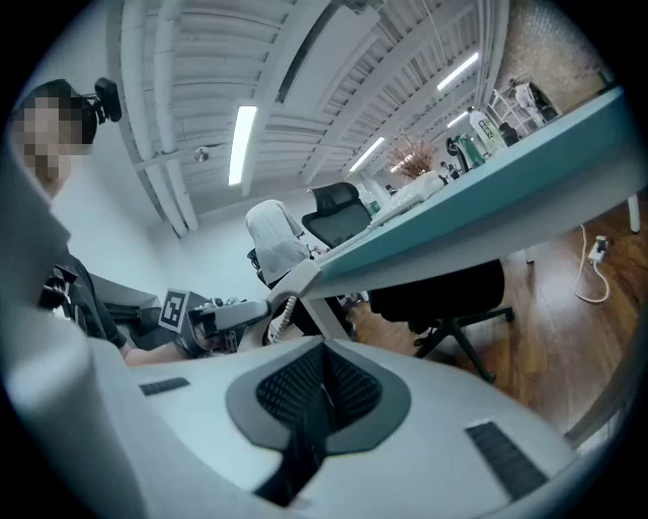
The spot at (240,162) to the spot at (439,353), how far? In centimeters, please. Best guess: 264 centimeters.
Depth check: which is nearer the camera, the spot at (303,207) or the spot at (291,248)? The spot at (291,248) is the nearer one.
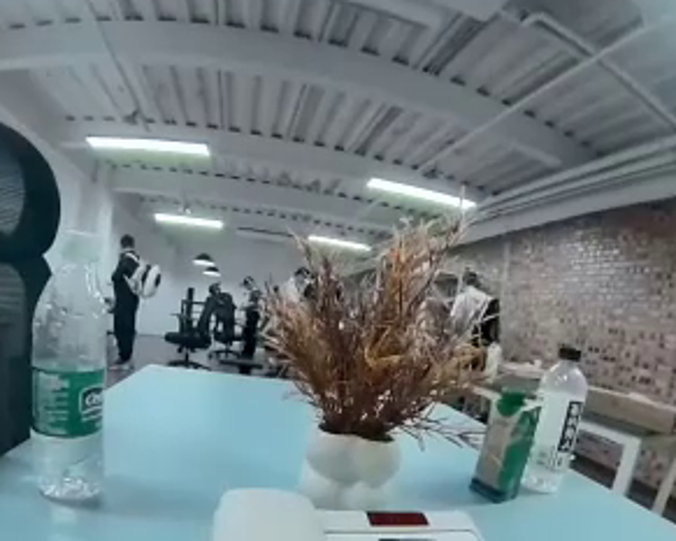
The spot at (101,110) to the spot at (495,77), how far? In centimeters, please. Best guess: 354 centimeters.
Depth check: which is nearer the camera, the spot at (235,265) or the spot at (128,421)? The spot at (128,421) is the nearer one.
